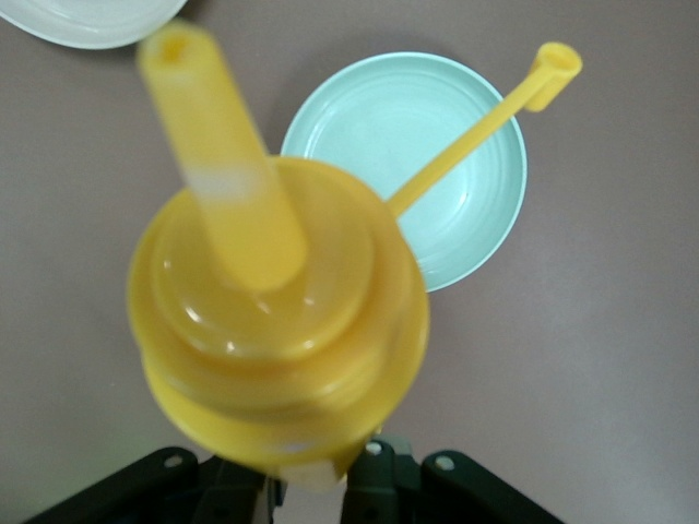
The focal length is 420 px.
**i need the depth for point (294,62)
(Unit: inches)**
12.6 in.

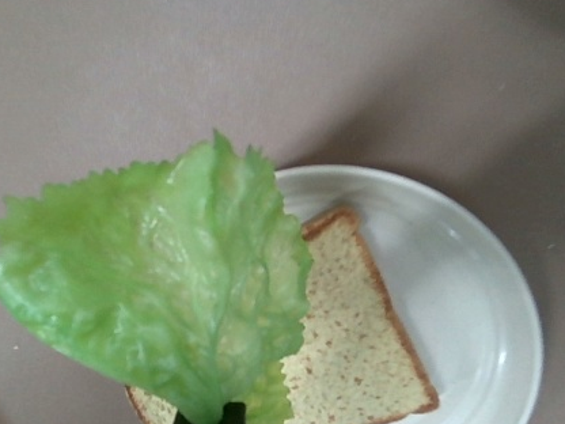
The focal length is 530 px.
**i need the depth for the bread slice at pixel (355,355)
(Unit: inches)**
10.2 in.

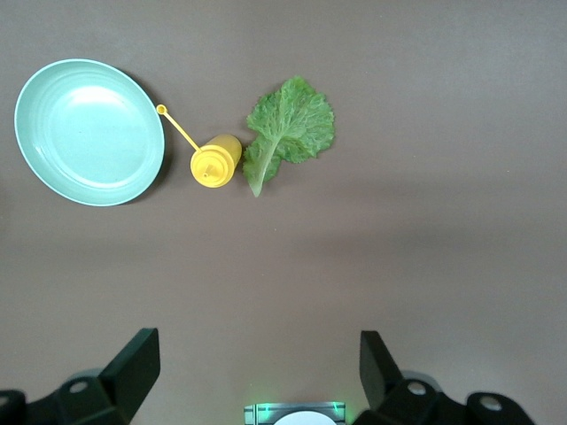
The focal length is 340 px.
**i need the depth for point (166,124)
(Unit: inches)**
19.4 in.

